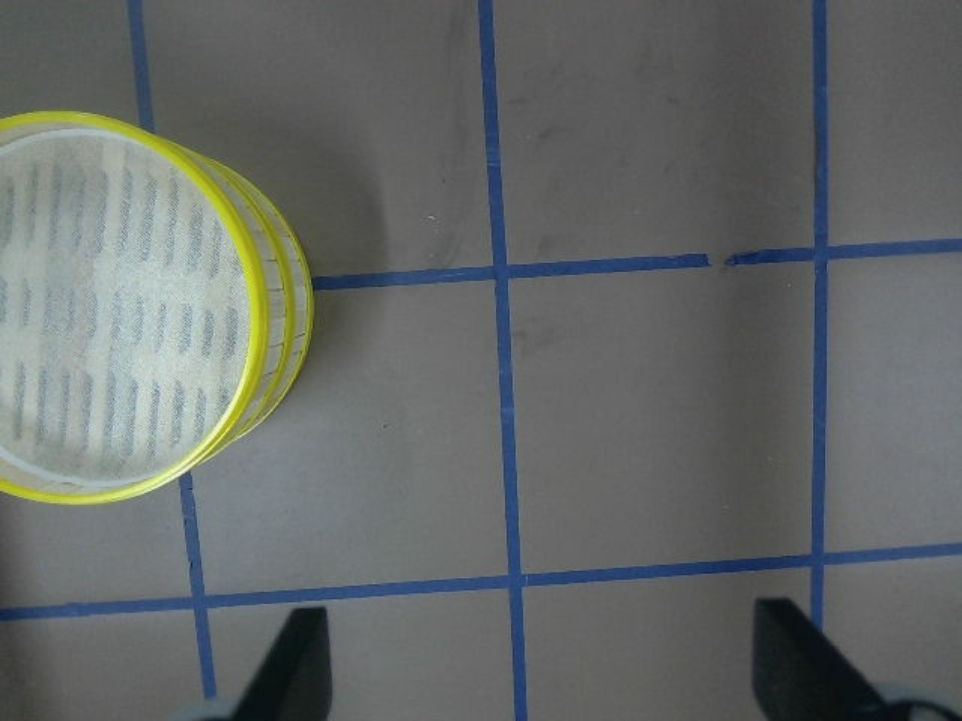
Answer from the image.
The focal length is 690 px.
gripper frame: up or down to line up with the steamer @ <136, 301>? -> up
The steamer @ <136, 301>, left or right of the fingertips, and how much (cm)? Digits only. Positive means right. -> -22.2
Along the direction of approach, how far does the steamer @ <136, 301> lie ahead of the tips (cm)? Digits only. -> 26.5
